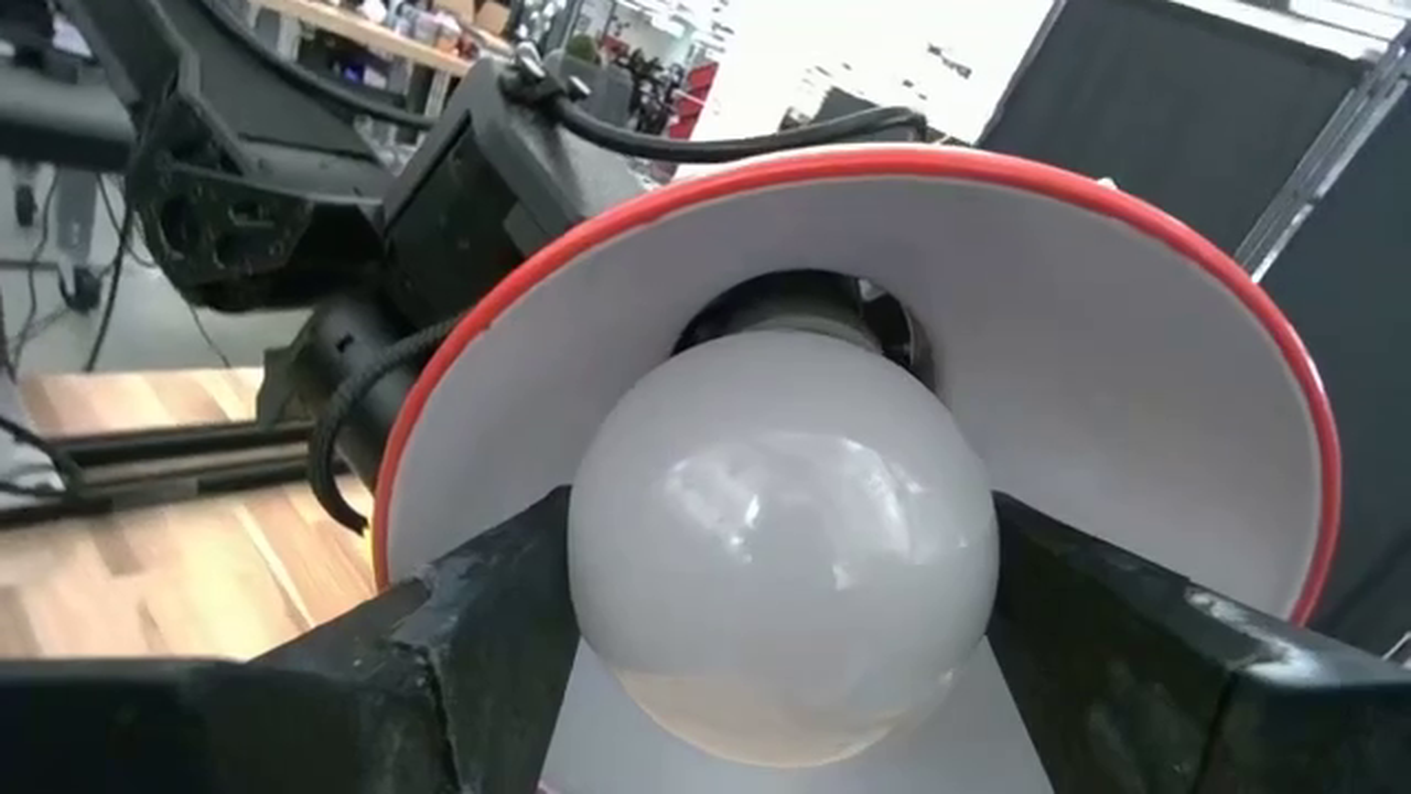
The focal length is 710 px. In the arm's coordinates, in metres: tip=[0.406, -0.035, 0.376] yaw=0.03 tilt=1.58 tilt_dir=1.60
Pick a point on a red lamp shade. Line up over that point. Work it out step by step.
Red lamp shade: at (1147, 351)
Spot straight below the gripper: (782, 522)
Gap right in the picture ≈ 0.038 m
Gap up in the picture ≈ 0.003 m
Picture right, in the arm's axes = (cos(yaw), sin(yaw)) = (cos(0.03), sin(0.03)) = (1.000, 0.030)
Picture up, in the arm's axes = (-sin(yaw), cos(yaw)) = (-0.030, 1.000)
Move = gap right × picture right + gap up × picture up = 0.038 × (1.000, 0.030) + 0.003 × (-0.030, 1.000) = (0.038, 0.004) m
Target = tip + move = (0.406, -0.035) + (0.038, 0.004) = (0.444, -0.031) m
Length of the move = √(0.038² + 0.004²) = 0.038 m
Lined up to begin with (within 0.02 m)? 0.038 ≥ 0.02, so no
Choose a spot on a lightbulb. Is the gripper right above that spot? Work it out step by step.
Lightbulb: at (777, 559)
Spot straight below the gripper: (782, 522)
Gap right in the picture ≈ -0.007 m
Gap up in the picture ≈ -0.026 m
Picture right, in the arm's axes = (cos(yaw), sin(yaw)) = (cos(0.03), sin(0.03)) = (1.000, 0.030)
Picture up, in the arm's axes = (-sin(yaw), cos(yaw)) = (-0.030, 1.000)
Move = gap right × picture right + gap up × picture up = -0.007 × (1.000, 0.030) + (-0.026) × (-0.030, 1.000) = (-0.006, -0.026) m
Target = tip + move = (0.406, -0.035) + (-0.006, -0.026) = (0.400, -0.061) m
Length of the move = √((-0.006)² + (-0.026)²) = 0.027 m
Lined up (within 0.02 m)? 0.027 ≥ 0.02, so no
